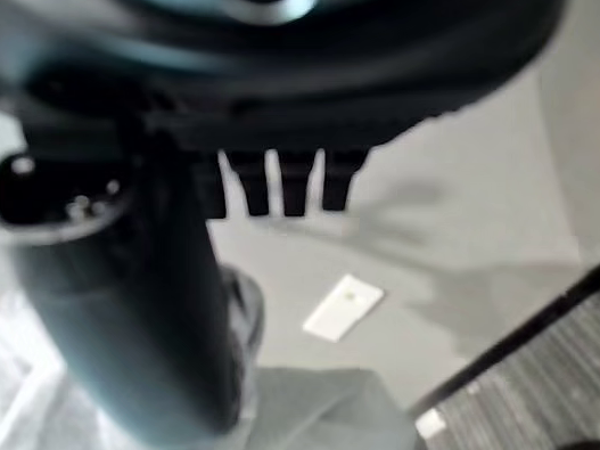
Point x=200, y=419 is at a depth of 3.4 inches.
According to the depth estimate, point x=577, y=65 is 15.6 inches from the camera.
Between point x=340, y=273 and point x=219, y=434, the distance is 18.3 inches.
